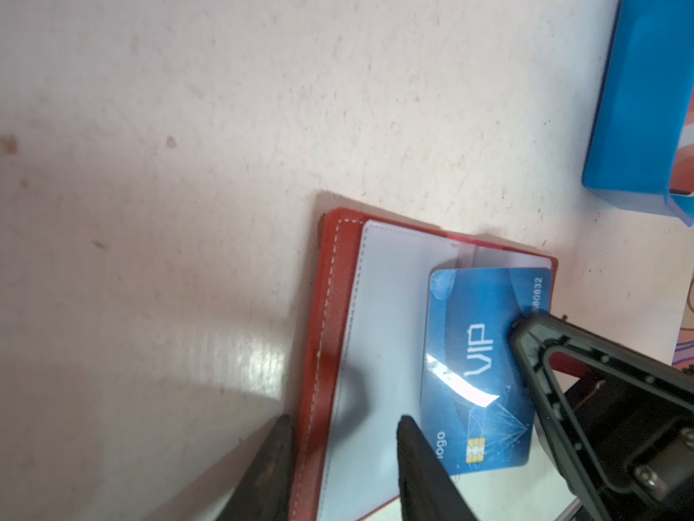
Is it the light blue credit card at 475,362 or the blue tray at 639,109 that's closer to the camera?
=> The light blue credit card.
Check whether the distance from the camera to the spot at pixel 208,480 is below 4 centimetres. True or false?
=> False.
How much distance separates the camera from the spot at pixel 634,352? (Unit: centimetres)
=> About 12.5 centimetres.
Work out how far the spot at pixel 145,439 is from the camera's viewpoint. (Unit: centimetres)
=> About 7.5 centimetres.
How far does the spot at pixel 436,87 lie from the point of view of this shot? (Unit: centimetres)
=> About 10.8 centimetres.
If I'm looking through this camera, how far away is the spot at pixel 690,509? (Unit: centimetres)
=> About 11.5 centimetres.
